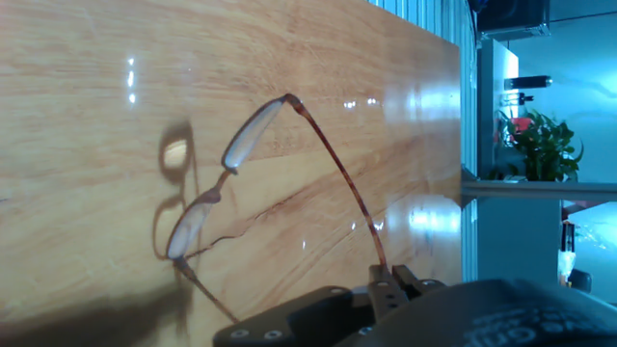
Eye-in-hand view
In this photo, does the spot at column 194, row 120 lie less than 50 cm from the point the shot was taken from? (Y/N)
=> Y
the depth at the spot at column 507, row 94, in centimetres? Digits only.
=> 233
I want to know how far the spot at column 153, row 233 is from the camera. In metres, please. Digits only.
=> 0.26
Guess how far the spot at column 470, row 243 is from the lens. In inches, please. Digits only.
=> 40
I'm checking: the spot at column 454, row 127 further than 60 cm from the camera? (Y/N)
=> Y
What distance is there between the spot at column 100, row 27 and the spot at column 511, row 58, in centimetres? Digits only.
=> 264
